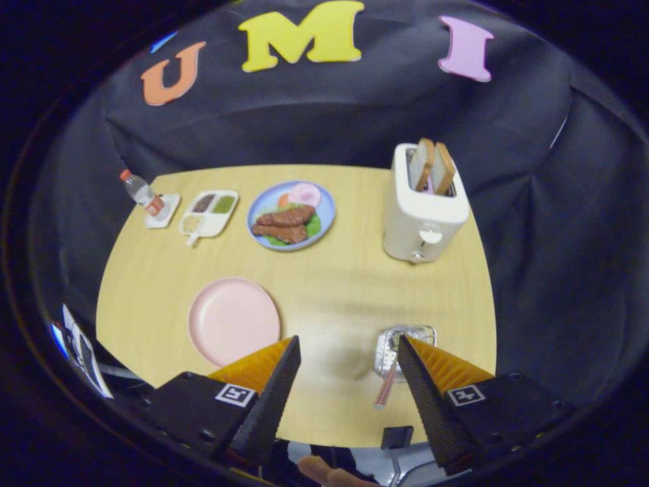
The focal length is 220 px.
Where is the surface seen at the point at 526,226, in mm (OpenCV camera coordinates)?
(777, -82, 567)

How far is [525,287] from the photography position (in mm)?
575

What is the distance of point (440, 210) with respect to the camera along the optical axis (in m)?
0.294

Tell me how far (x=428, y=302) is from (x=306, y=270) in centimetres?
25.6

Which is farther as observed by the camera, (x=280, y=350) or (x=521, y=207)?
(x=521, y=207)

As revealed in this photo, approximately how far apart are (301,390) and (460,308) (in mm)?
356

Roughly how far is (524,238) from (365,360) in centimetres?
80.5

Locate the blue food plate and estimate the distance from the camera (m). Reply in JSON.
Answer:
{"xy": [291, 216], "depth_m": 0.467}

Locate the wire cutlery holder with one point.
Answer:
(388, 346)

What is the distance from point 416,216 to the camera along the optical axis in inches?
11.77

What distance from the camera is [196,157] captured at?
0.691 metres

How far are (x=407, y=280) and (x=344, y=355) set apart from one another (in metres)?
0.210

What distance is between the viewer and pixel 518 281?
0.623 meters

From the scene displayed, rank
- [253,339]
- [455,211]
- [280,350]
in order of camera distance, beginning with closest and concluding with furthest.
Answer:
[280,350]
[455,211]
[253,339]

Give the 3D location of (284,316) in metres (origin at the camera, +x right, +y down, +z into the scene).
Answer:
(-0.081, 0.158, 0.390)

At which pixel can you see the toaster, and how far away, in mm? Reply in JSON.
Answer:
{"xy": [422, 212], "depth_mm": 295}

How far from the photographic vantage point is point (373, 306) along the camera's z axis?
15.18 inches

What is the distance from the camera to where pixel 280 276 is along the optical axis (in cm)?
43.7

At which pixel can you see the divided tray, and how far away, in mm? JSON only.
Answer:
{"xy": [209, 212], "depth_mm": 522}

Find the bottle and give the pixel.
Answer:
(141,191)

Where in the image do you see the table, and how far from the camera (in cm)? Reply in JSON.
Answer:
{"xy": [337, 284], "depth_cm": 41.9}

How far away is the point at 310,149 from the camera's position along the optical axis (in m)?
0.661

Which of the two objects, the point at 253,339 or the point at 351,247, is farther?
the point at 351,247
